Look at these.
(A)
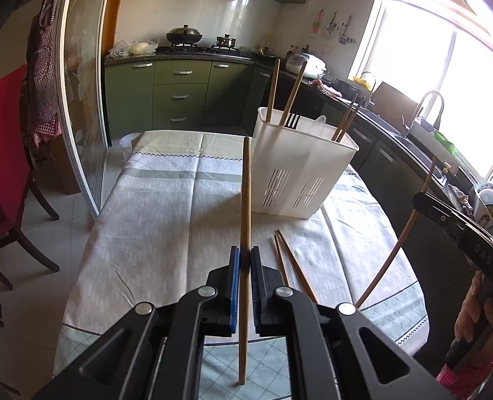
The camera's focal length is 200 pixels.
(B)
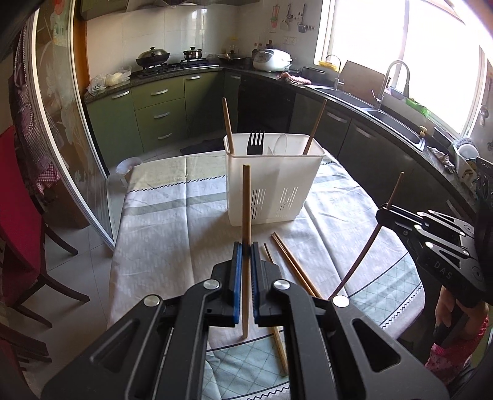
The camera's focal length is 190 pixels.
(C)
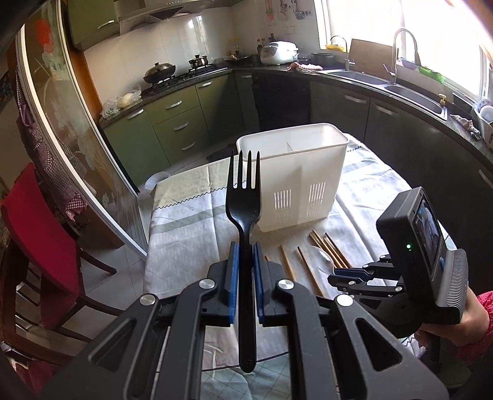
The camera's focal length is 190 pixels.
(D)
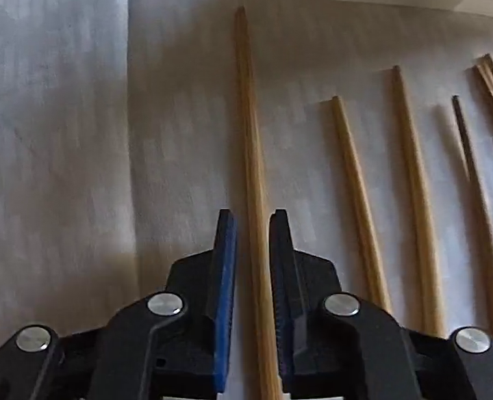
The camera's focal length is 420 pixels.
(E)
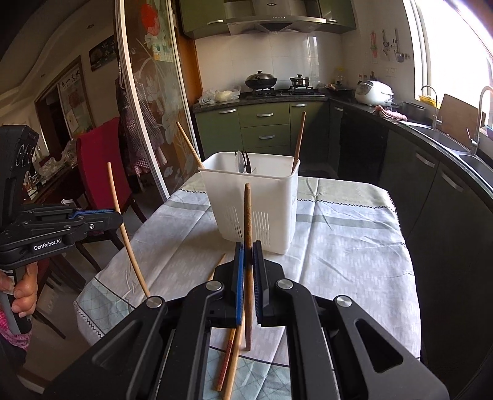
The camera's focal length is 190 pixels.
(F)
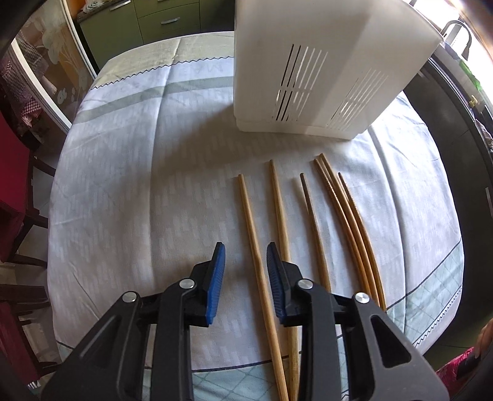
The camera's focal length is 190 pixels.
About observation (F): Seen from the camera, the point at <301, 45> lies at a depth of 78 mm.
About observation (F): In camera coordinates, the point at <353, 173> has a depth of 167 mm.
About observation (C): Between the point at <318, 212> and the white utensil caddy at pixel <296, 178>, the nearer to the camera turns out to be the white utensil caddy at pixel <296, 178>.
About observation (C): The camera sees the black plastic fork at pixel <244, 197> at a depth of 139 mm.
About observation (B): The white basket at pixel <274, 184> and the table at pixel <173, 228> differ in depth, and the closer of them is the white basket.
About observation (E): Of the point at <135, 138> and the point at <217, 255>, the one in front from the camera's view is the point at <217, 255>.
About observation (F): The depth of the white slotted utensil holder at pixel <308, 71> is 98 mm.
